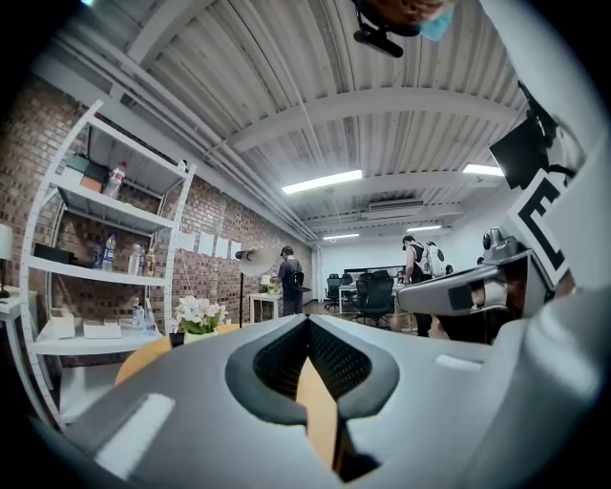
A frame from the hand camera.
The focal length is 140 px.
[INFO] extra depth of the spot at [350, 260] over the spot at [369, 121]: 367 cm
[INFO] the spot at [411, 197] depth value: 309 cm
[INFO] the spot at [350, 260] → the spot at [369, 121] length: 438 cm
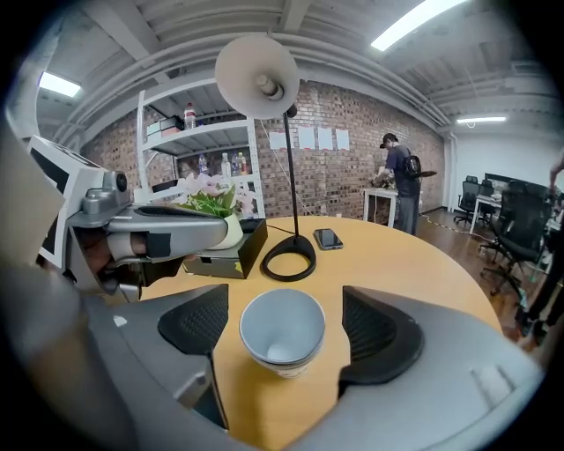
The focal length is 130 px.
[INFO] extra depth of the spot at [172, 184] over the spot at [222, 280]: 55 cm
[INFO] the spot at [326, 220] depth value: 65 cm
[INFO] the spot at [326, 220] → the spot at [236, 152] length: 131 cm
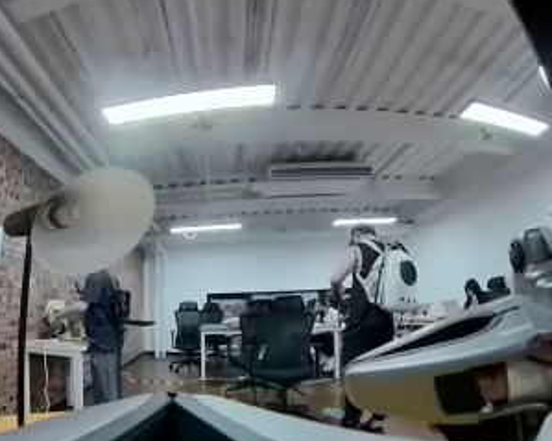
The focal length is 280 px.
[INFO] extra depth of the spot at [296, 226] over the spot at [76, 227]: 496 cm
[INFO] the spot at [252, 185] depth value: 375 cm
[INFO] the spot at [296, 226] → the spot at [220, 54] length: 355 cm
